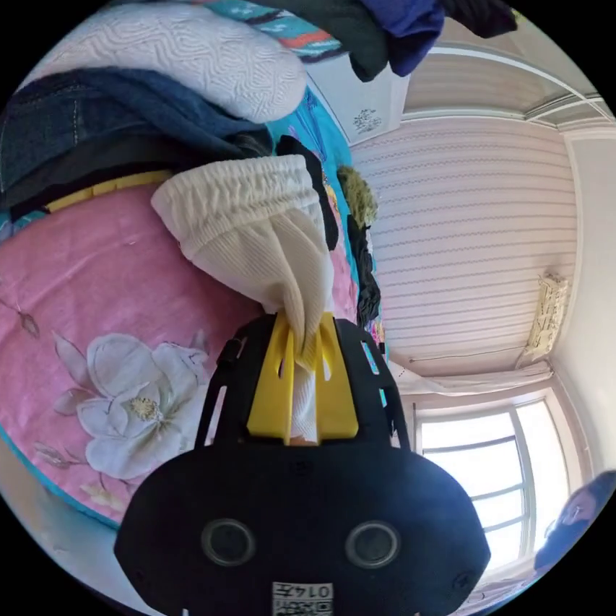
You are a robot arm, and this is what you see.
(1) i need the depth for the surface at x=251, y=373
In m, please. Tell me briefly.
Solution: The depth is 0.08 metres.
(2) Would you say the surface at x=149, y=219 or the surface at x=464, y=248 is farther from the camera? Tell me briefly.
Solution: That's the surface at x=464, y=248.
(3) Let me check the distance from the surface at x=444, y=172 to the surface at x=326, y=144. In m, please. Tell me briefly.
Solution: ~1.25 metres
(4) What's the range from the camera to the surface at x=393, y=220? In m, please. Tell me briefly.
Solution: It's about 1.64 metres away.
